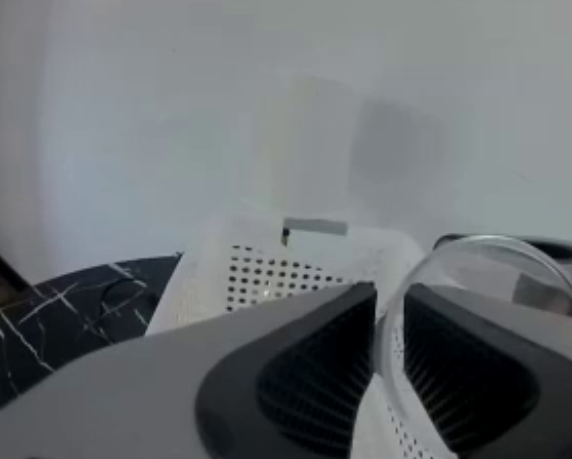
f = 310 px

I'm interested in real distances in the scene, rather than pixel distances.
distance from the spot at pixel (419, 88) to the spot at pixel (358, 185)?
The actual distance between the spot at pixel (419, 88) and the spot at pixel (358, 185) is close to 21.0 cm.
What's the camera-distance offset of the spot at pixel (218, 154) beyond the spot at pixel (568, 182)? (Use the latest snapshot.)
Seen from the camera, the spot at pixel (218, 154) lies further off than the spot at pixel (568, 182) by about 21.9 cm.
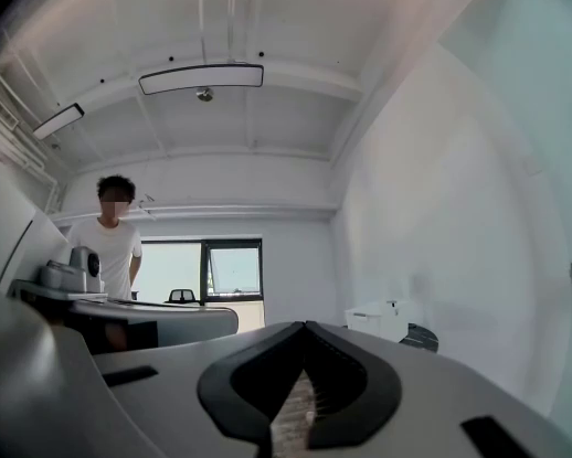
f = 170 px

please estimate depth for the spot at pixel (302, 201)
Measured from the camera, the spot at pixel (302, 201) is 204.0 cm away.
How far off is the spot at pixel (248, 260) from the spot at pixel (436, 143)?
The distance of the spot at pixel (436, 143) from the spot at pixel (248, 260) is about 251.2 cm.
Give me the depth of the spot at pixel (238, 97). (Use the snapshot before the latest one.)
From where the picture was taken, the spot at pixel (238, 97) is about 56.8 cm away.
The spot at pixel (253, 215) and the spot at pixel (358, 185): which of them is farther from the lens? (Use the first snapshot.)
Of the two, the spot at pixel (253, 215) and the spot at pixel (358, 185), the farther is the spot at pixel (358, 185).
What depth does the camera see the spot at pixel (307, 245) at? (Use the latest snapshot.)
The camera is separated from the spot at pixel (307, 245) by 236.5 cm.
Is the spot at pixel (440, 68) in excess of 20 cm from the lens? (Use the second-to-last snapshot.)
yes
